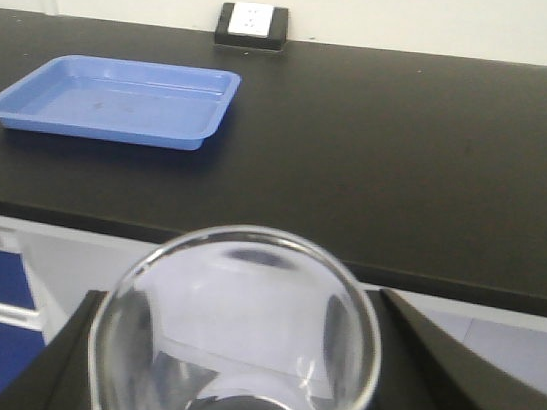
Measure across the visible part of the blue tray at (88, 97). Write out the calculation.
True size: about 32.8 cm
Endpoints: (6, 89), (224, 112)
Size in pixels = sqrt((224 - 6)^2 + (112 - 89)^2) = 219 px
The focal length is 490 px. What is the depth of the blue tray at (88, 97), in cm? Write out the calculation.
Depth = focal length * true size / size in pixels = 490 * 32.8 / 219 = 73.4 cm
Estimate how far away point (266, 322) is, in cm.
12.1
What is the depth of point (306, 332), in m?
0.119
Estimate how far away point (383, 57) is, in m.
1.037
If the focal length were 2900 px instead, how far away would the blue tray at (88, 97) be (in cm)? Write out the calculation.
Depth = focal length * true size / size in pixels = 2900 * 32.8 / 219 = 434.3 cm
